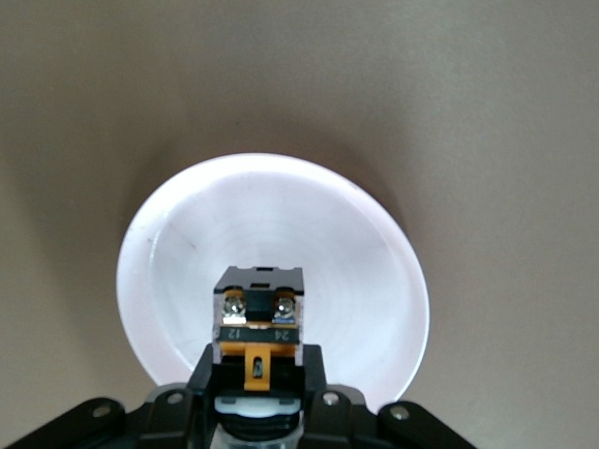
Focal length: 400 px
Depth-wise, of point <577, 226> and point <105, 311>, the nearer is point <577, 226>.
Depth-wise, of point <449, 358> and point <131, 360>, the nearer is point <449, 358>.
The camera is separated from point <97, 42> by 22.2 centimeters.
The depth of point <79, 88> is 23.2 centimeters.
